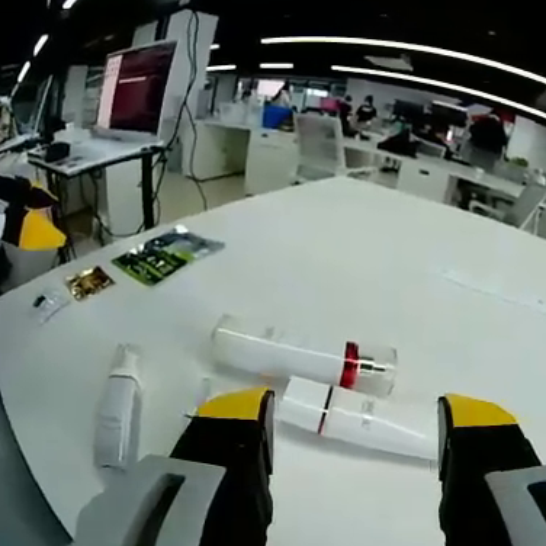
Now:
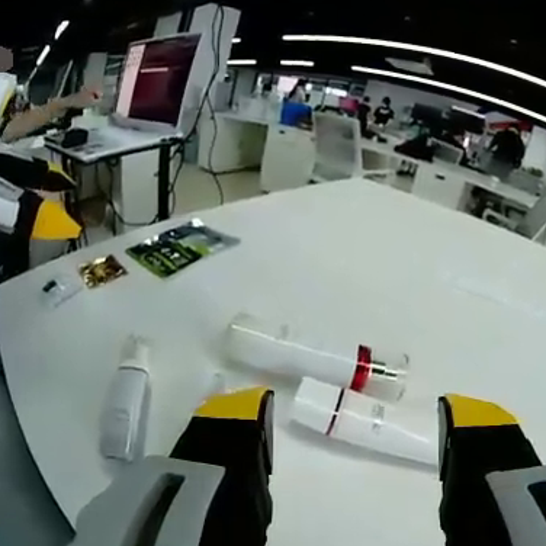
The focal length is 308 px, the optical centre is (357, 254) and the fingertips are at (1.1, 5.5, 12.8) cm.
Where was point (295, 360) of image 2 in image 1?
[283, 360]
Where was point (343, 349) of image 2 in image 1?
[330, 346]
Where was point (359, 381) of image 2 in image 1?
[348, 377]
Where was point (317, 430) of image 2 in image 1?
[307, 429]
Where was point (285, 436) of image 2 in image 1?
[277, 436]
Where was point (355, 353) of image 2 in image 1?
[342, 350]
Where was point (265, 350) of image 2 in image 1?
[252, 352]
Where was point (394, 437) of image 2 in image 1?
[385, 433]
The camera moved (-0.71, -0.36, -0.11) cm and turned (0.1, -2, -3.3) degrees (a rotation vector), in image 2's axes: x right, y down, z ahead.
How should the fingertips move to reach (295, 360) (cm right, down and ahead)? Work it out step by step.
In image 1: (283, 360)
Lens distortion: small
With the camera's turn undone = (283, 360) rotated by (-0.1, 2, 3.3) degrees = (288, 356)
Parallax in x = 288 - 295 = -7 px, too small to triangulate
Depth by eye ≈ 24.7 cm
Right of the camera ≈ -5.3 cm
Down from the camera ≈ 9.0 cm
From the fingertips = (right, down, depth) - fingertips = (-5.3, 9.0, 24.7) - (1.1, 5.5, 12.8) = (-6.4, 3.5, 11.9) cm
Would closing now pinch that exact spot? no
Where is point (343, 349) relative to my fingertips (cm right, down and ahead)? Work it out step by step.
In image 1: (330, 346)
Lens distortion: small
With the camera's turn undone = (330, 346) rotated by (-0.1, 2, 3.3) degrees = (336, 345)
Parallax in x = 336 - 343 = -7 px, too small to triangulate
Depth by eye ≈ 26.1 cm
Right of the camera ≈ -1.2 cm
Down from the camera ≈ 8.3 cm
From the fingertips = (right, down, depth) - fingertips = (-1.2, 8.3, 26.1) - (1.1, 5.5, 12.8) = (-2.3, 2.8, 13.3) cm
Would closing now pinch that exact spot? no
